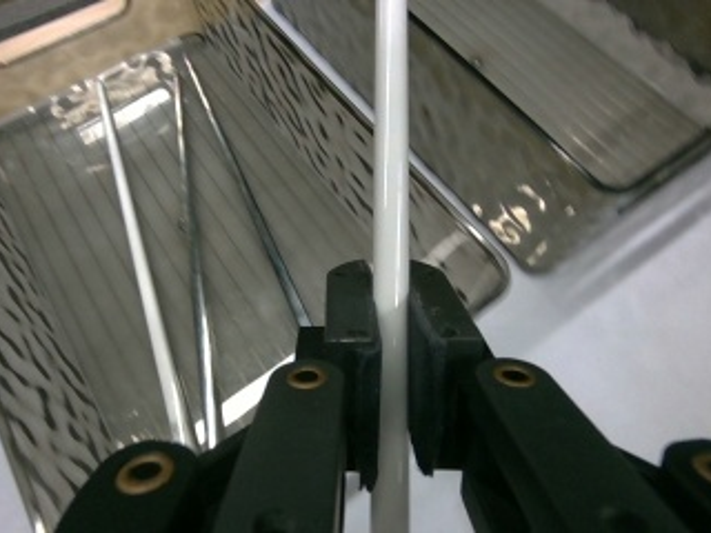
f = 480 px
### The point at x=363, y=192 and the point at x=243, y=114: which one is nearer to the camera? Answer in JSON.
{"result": "point at x=363, y=192"}

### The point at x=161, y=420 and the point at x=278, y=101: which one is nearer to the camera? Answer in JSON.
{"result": "point at x=161, y=420"}

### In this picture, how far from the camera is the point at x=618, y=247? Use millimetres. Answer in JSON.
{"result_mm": 249}

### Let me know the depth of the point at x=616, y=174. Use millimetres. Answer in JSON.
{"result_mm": 267}

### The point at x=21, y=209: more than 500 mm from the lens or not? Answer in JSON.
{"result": false}

